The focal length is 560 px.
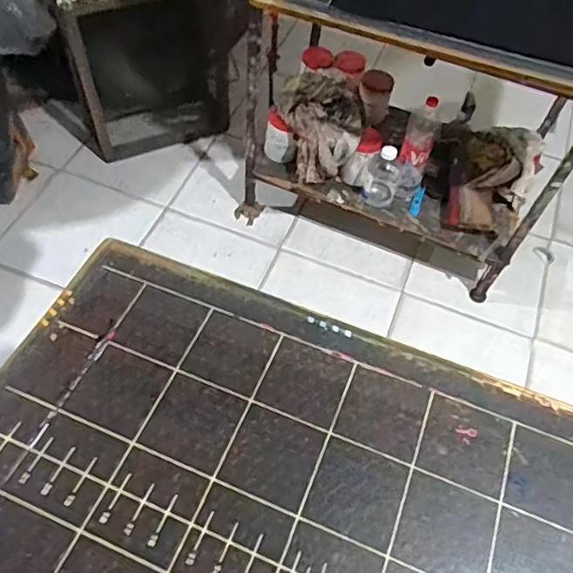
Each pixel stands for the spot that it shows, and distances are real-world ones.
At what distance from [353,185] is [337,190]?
5.0 centimetres

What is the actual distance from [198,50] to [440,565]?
68.01 inches

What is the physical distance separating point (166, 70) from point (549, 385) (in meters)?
1.54

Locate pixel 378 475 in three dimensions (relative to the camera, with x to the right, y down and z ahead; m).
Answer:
(0.102, 0.210, 0.623)

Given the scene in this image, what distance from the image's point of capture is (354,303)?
169.9 centimetres

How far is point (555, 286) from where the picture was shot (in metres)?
1.78

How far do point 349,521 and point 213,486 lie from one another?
150 millimetres

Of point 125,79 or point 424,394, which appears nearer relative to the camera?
point 424,394

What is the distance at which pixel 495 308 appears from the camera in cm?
170.3

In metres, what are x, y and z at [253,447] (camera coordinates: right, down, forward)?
(-0.037, 0.181, 0.632)

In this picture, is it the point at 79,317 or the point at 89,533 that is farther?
the point at 79,317

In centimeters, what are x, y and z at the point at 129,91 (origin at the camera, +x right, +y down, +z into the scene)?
(-51.4, -64.0, 183.8)

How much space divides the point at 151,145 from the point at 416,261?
1003 millimetres

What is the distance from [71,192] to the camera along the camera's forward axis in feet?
6.20

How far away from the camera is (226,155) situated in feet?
6.52

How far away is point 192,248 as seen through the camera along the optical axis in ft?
5.78

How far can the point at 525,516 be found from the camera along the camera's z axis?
60.3 cm

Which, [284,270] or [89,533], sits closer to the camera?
[89,533]

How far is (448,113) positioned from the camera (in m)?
1.96

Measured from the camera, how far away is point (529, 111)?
2.20 m

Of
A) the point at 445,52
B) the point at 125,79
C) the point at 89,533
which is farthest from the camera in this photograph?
the point at 125,79

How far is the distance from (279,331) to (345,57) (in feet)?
4.47

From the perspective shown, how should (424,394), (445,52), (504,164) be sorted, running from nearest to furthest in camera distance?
1. (424,394)
2. (445,52)
3. (504,164)
